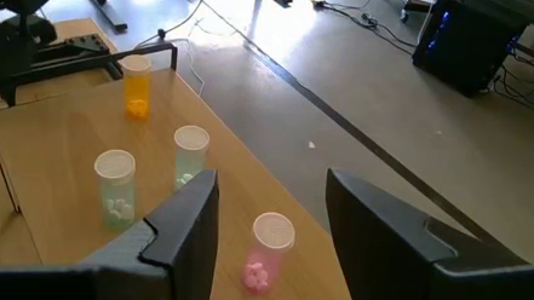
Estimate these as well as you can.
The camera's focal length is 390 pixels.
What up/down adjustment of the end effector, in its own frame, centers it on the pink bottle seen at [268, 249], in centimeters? 10.2 down
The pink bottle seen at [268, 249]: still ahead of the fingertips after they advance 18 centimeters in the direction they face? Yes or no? no
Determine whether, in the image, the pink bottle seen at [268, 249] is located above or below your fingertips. below
